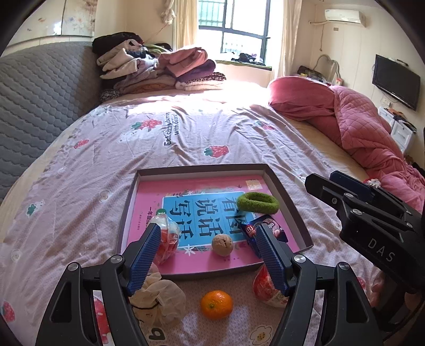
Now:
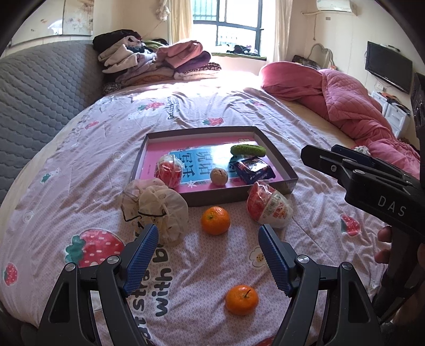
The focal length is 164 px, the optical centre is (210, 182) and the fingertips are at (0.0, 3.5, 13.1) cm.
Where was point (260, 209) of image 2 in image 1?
[268, 296]
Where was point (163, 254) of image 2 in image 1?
[160, 333]
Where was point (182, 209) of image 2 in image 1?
[178, 299]
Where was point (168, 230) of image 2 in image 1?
[164, 317]
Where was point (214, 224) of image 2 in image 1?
[215, 314]
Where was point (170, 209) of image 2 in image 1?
[166, 300]
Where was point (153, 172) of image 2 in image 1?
[144, 226]
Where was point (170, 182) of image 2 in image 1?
[164, 255]
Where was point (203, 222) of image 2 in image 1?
[202, 309]
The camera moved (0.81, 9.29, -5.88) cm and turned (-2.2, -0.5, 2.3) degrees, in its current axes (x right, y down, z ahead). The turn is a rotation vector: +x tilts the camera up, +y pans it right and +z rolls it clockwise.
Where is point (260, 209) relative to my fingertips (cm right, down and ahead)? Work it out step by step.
In image 1: (268, 296)
Lens distortion: too large to triangulate
Estimated depth ~ 21.9 cm
Right of the camera ~ 7.0 cm
Down from the camera ~ 3.7 cm
Offset = (right, down, depth) - fingertips = (7.0, 3.7, 21.9) - (0.0, 3.5, 13.1) = (7.0, 0.2, 8.8) cm
Between the fingers? no
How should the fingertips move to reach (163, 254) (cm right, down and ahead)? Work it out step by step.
In image 1: (160, 333)
Lens distortion: too large to triangulate
Estimated depth ~ 20.1 cm
Right of the camera ~ -6.3 cm
Down from the camera ~ 9.6 cm
Offset = (right, down, depth) - fingertips = (-6.3, 9.6, 20.1) - (0.0, 3.5, 13.1) = (-6.3, 6.1, 7.0) cm
Between the fingers? no
